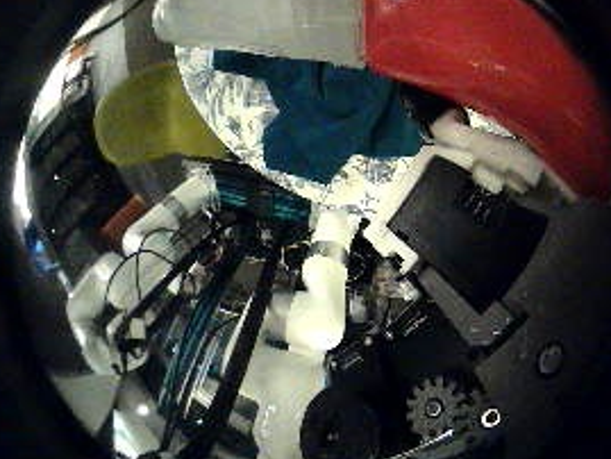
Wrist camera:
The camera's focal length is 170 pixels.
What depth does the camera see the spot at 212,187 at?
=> Roughly 52.4 cm.
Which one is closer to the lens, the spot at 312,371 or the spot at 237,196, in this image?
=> It looks like the spot at 312,371 is nearer.
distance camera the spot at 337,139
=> It's 24.9 cm away.
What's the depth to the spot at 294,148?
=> Looks like 28.3 cm.
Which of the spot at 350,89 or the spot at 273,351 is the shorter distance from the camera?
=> It's the spot at 350,89.
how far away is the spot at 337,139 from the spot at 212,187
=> About 45.0 cm apart.
